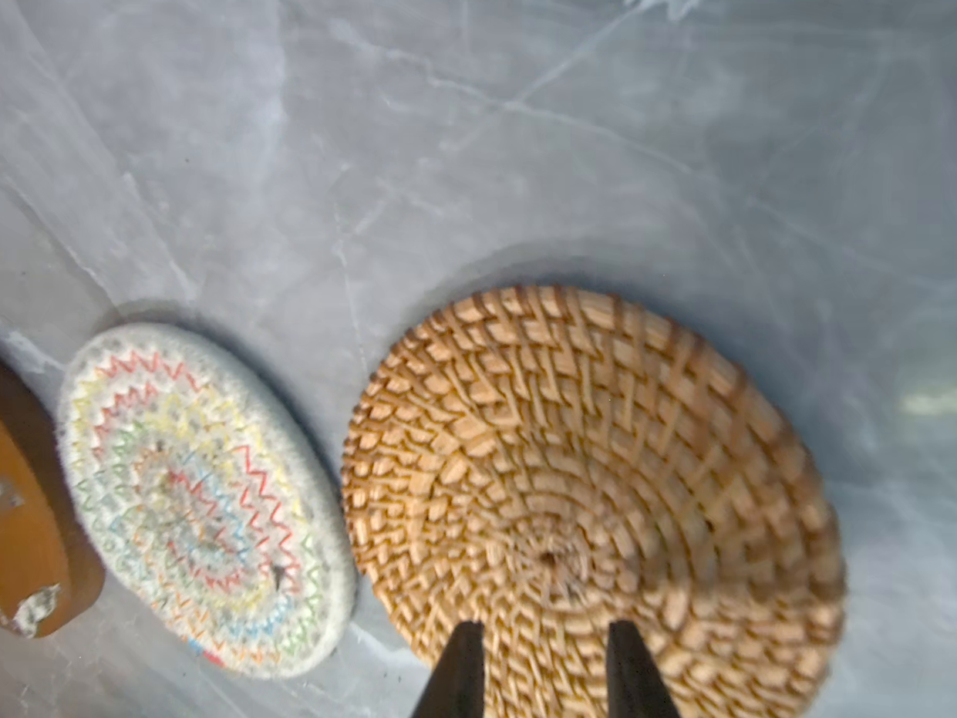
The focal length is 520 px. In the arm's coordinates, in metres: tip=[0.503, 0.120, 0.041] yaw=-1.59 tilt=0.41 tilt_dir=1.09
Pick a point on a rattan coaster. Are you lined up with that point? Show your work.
Rattan coaster: at (593, 480)
Going straight down, the gripper lands at: (577, 584)
Gap right in the picture: about 0.004 m
Gap up in the picture: about 0.023 m
Picture right, in the arm's axes = (cos(yaw), sin(yaw)) = (cos(-1.59), sin(-1.59)) = (-0.019, -1.000)
Picture up, in the arm's axes = (-sin(yaw), cos(yaw)) = (1.000, -0.019)
Move = gap right * picture right + gap up * picture up = 0.004 * (-0.019, -1.000) + 0.023 * (1.000, -0.019) = (0.023, -0.004) m
Goal = tip + move = (0.503, 0.120) + (0.023, -0.004) = (0.526, 0.116) m
Distance to move = sqrt(0.023^2 + (-0.004)^2) = 0.023 m
Lined up (within 0.02 m)? 0.023 >= 0.02, so no
